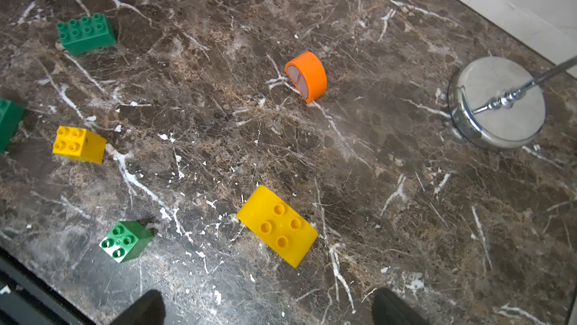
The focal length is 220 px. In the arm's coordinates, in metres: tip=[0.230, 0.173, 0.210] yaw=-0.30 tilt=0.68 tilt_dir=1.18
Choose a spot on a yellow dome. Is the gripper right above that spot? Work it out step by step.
Yellow dome: at (276, 226)
Where the gripper would land: (259, 251)
Error right in the picture ≈ 0.010 m
Error up in the picture ≈ 0.030 m
Picture right, in the arm's axes = (cos(yaw), sin(yaw)) = (cos(-0.30), sin(-0.30)) = (0.955, -0.296)
Picture up, in the arm's axes = (-sin(yaw), cos(yaw)) = (0.296, 0.955)
Move = error right × picture right + error up × picture up = 0.010 × (0.955, -0.296) + 0.030 × (0.296, 0.955) = (0.018, 0.026) m
Target = tip + move = (0.230, 0.173) + (0.018, 0.026) = (0.248, 0.199) m
Distance to move = √(0.018² + 0.026²) = 0.032 m
Lined up (within 0.02 m)? 0.032 ≥ 0.02, so no
